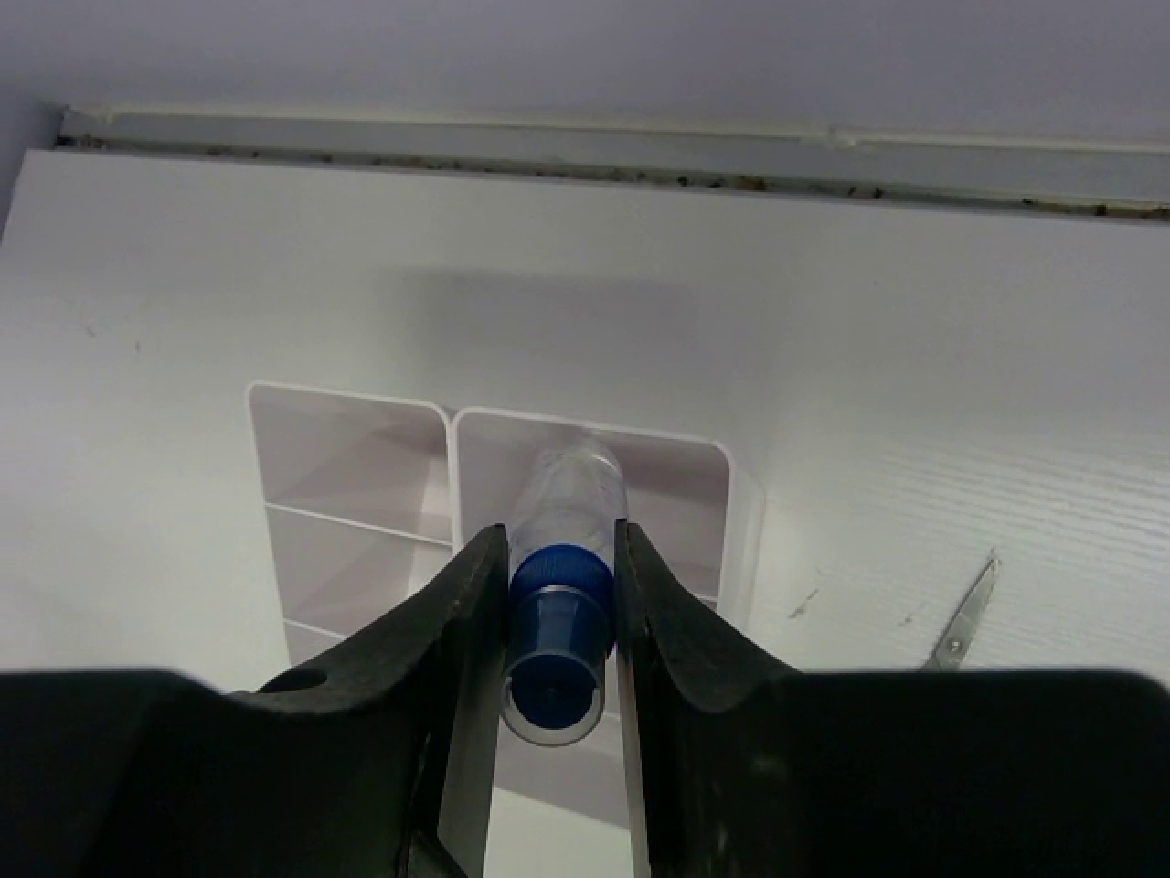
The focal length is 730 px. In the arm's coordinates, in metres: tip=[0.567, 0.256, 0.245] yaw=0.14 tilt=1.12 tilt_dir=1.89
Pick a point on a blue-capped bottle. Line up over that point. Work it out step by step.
Blue-capped bottle: pixel (571, 503)
Where the gripper would land: (563, 537)
Gap right in the picture ≈ 0.000 m
Gap up in the picture ≈ 0.008 m
Picture right, in the arm's axes = (cos(yaw), sin(yaw)) = (cos(0.14), sin(0.14)) = (0.990, 0.140)
Picture up, in the arm's axes = (-sin(yaw), cos(yaw)) = (-0.140, 0.990)
Move = gap right × picture right + gap up × picture up = 0.000 × (0.990, 0.140) + 0.008 × (-0.140, 0.990) = (-0.001, 0.008) m
New position = tip + move = (0.567, 0.256) + (-0.001, 0.008) = (0.566, 0.264) m
Length of the move = √((-0.001)² + 0.008²) = 0.008 m
Lined up before the move (within 0.02 m)? 0.008 < 0.02, so yes
